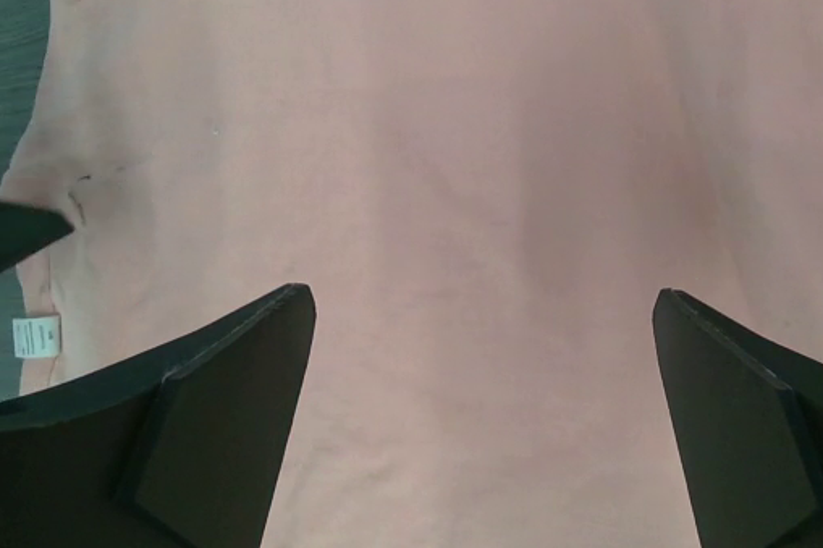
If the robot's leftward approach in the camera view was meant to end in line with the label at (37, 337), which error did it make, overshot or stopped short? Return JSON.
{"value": "stopped short"}
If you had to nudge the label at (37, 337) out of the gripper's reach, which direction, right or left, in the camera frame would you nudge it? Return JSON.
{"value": "left"}
